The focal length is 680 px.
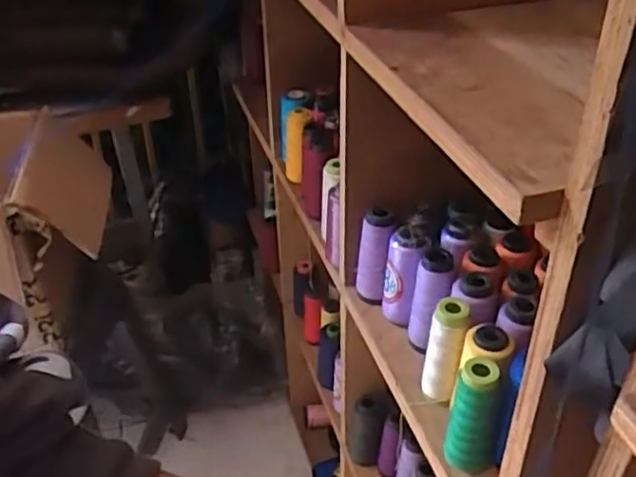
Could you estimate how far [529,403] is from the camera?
1.621ft

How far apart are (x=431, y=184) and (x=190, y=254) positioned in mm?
1026

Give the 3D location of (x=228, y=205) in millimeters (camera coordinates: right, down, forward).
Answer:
(-198, -72, 1507)

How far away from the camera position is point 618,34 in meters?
0.331

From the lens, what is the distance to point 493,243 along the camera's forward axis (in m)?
0.715

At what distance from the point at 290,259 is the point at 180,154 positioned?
0.516m

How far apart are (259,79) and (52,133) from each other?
1.348 feet

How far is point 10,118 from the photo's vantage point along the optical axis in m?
0.969

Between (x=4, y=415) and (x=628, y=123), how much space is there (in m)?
0.315

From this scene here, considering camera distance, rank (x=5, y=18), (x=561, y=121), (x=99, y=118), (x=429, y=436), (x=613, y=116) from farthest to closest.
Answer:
1. (x=99, y=118)
2. (x=5, y=18)
3. (x=429, y=436)
4. (x=561, y=121)
5. (x=613, y=116)

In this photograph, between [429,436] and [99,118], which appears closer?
[429,436]

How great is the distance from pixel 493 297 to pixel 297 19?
45.9 cm

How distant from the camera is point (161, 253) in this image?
1722 millimetres

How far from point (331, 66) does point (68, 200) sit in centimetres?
42.5

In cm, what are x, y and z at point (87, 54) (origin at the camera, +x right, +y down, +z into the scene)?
(-32.9, -26.3, 98.1)

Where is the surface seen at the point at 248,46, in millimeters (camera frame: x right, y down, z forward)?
(-123, -341, 1211)

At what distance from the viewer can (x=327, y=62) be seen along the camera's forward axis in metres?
0.950

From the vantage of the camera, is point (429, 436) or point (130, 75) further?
point (130, 75)

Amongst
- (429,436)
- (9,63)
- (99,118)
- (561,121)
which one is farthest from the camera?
(99,118)

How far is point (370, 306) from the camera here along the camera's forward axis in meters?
0.810

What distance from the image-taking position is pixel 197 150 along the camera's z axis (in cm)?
154.5

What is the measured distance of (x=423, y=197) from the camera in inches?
30.54

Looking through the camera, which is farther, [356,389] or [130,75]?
[130,75]
